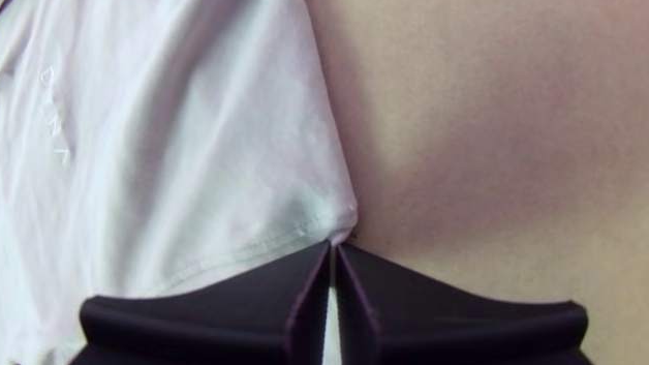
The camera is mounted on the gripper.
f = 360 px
> How much depth separates the sleeve @ 292,218 from pixel 47,315 (mm)? Just the number.
51
> Is pixel 437,148 more than 60 mm from where the picture was taken? Write 1 for yes and 0 for no.
1
> If you measured straight from pixel 630,238 to pixel 226,20 with a ruler, what would you get (mm)? Just the number.
166
> I'd like the distance from the camera to pixel 210,125. Measure in mm. Just the number.
117
> Say whether pixel 226,20 is located less than 150 mm from the camera that shot this. Write 1 for yes and 0 for no.
1
> distance from camera to pixel 388,219 (mm)? Just the number.
111
